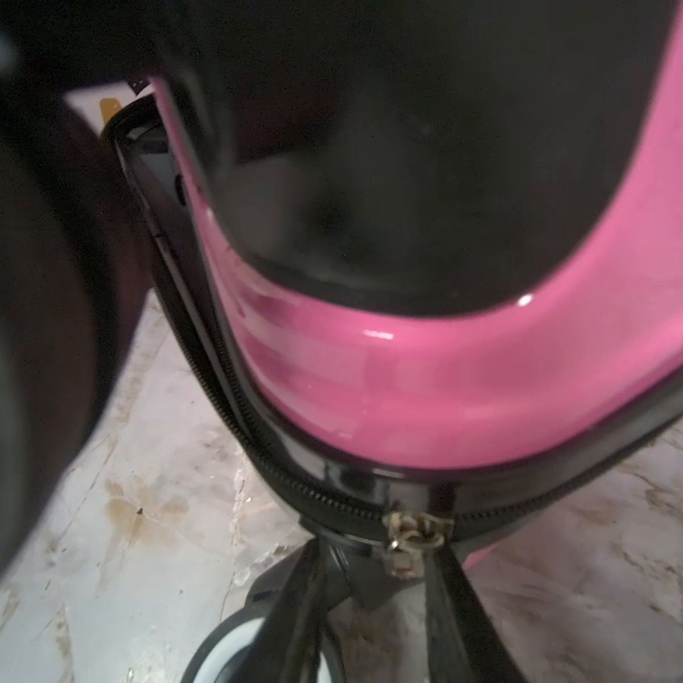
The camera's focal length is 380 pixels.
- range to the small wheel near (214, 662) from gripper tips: 4in
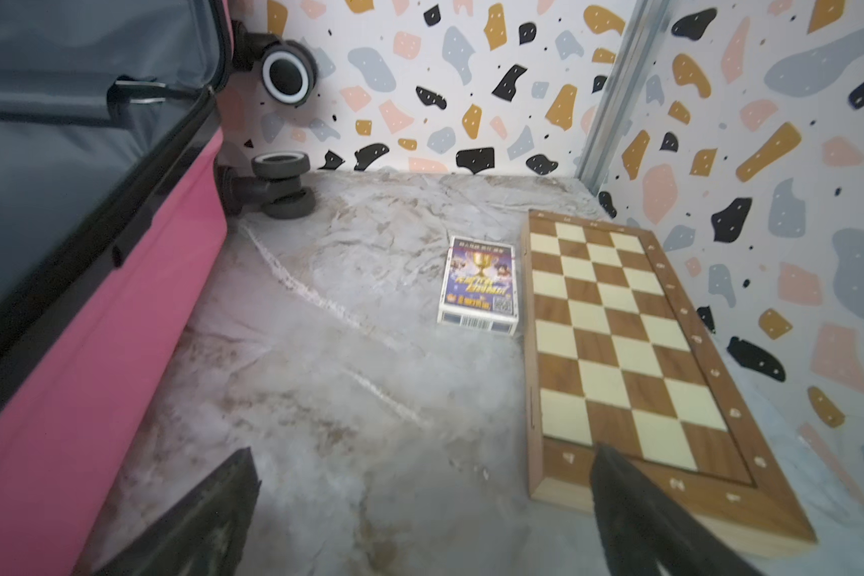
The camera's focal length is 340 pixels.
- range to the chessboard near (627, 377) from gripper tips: 6in
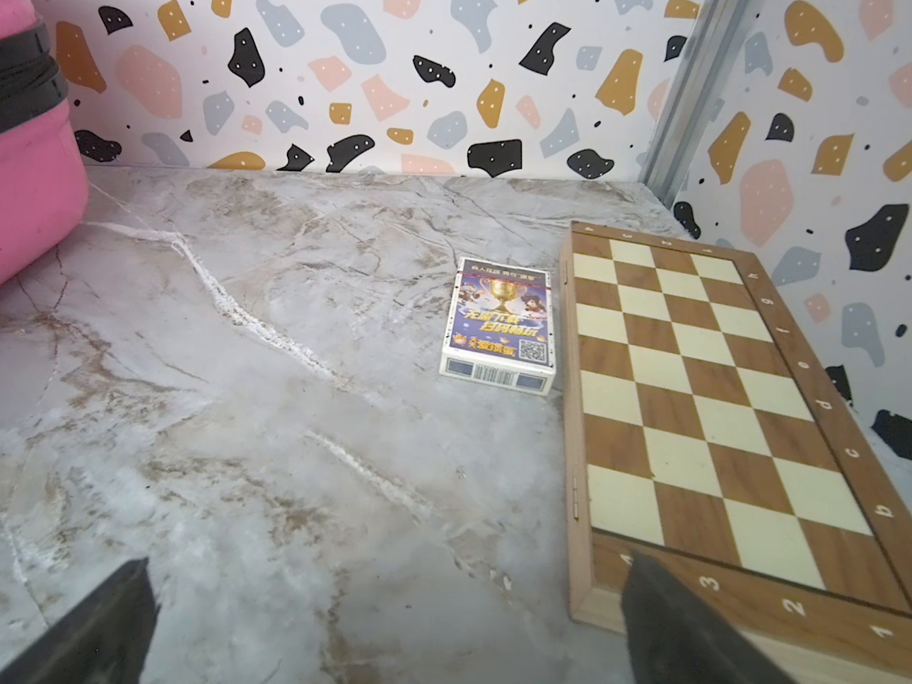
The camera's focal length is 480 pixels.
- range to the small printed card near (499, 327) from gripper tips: 7in
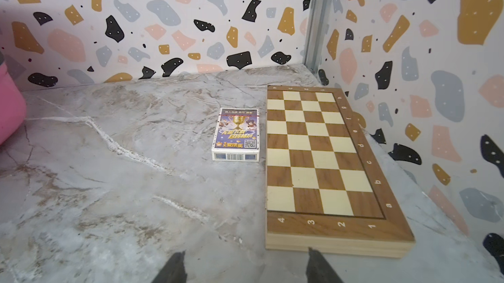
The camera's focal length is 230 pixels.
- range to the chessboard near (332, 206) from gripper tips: 5in
